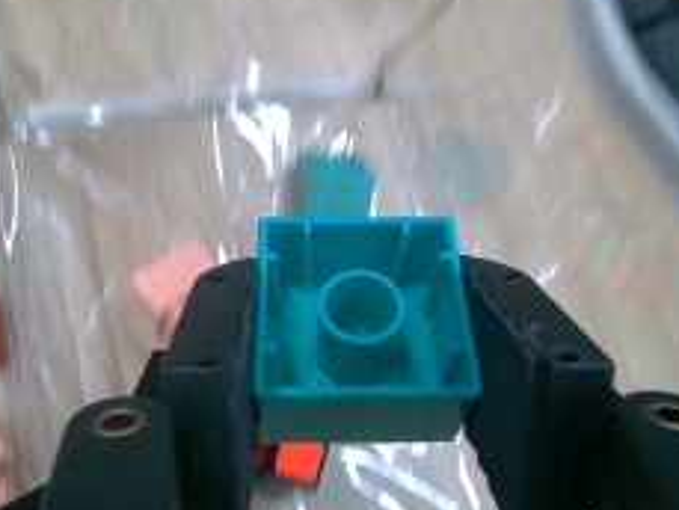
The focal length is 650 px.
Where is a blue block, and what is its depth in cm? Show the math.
Location: (363, 360)
Endpoints: (367, 220), (367, 440)
Apparent size = 440 - 220 = 220 px
Actual size ~ 3.3 cm
Depth = focal length * actual size / apparent size = 650 * 3.3 / 220 = 9.8 cm
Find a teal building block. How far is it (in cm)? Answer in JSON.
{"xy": [333, 182], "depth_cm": 29.6}
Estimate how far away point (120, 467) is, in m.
0.060
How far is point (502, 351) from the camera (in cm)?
7.9
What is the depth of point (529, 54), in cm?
39.0
